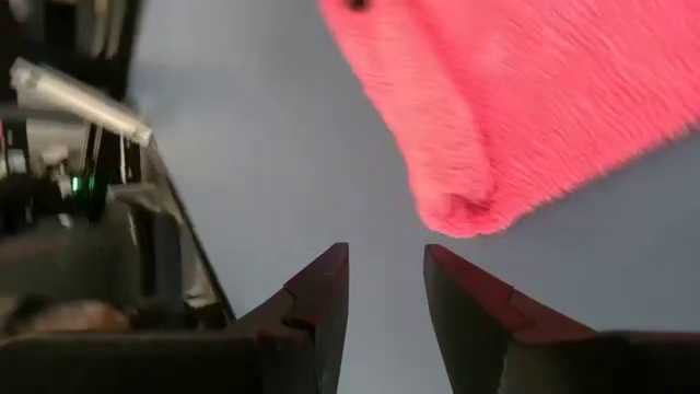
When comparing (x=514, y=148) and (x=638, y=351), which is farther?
(x=514, y=148)

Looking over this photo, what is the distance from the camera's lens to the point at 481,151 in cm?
19.5

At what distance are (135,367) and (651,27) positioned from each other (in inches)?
8.01

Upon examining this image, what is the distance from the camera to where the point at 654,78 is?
146 mm

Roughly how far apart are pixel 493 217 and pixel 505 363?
0.148 metres

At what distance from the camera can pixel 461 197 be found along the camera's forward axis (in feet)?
0.669

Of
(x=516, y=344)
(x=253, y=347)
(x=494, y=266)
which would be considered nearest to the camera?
(x=253, y=347)

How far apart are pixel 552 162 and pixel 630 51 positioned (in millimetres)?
55

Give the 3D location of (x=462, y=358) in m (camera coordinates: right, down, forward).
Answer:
(0.025, 0.036, 0.078)

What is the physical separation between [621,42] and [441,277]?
0.144 metres

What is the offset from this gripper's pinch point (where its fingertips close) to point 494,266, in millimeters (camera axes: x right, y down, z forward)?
(71, 20, 90)

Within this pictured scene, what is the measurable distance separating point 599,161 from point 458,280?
0.130m

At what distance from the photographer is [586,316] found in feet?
0.563

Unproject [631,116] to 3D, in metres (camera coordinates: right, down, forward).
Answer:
(0.122, -0.036, 0.152)

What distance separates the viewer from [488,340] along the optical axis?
0.066 metres

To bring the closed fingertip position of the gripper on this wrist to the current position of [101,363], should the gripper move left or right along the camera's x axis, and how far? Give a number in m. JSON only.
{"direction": "left", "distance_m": 0.035}

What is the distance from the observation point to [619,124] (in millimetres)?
155

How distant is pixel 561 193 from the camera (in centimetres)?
17.6

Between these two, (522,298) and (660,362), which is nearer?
(660,362)

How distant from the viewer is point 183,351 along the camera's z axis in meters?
0.034

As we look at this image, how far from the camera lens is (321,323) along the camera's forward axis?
0.063 m

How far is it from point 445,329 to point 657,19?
15.9cm

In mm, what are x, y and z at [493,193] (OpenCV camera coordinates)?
(79, -3, 194)

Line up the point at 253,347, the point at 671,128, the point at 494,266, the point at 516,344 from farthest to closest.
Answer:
the point at 494,266, the point at 671,128, the point at 516,344, the point at 253,347

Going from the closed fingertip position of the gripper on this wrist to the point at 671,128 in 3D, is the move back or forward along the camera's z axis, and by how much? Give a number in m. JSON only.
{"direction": "forward", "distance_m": 0.036}

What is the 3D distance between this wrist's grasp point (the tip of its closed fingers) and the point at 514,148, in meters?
0.116
